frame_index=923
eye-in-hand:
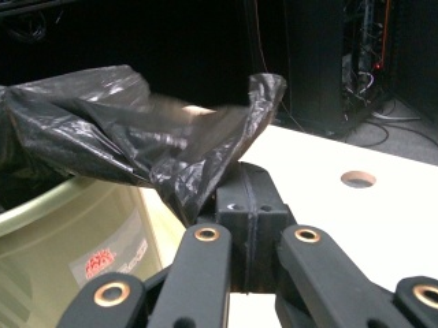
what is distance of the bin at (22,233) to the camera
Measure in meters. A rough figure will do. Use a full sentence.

From where the picture was taken, the bin at (22,233) is about 0.2 m away.

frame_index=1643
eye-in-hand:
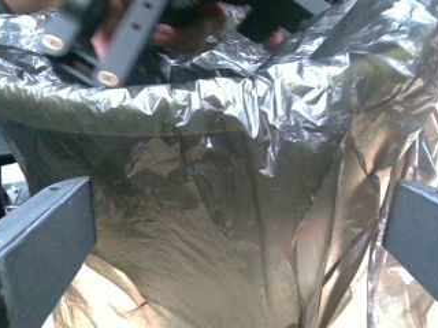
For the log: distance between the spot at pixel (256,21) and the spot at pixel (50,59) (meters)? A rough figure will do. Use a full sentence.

Measured point to point, the spot at pixel (256,21) and the spot at pixel (50,59) are 0.1 m apart.

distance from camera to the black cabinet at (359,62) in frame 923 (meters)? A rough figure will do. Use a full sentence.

In camera coordinates, the black cabinet at (359,62) in frame 923 has a depth of 1.8 m.

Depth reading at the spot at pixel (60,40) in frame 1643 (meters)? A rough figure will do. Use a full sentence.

In camera coordinates, the spot at pixel (60,40) in frame 1643 has a depth of 0.1 m.

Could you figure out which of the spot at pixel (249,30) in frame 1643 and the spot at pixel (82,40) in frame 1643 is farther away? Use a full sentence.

Between the spot at pixel (249,30) in frame 1643 and the spot at pixel (82,40) in frame 1643, the greater distance from the camera belongs to the spot at pixel (249,30) in frame 1643.

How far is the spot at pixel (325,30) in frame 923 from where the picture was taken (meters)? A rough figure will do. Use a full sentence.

The camera sees the spot at pixel (325,30) in frame 923 at a depth of 1.5 m.

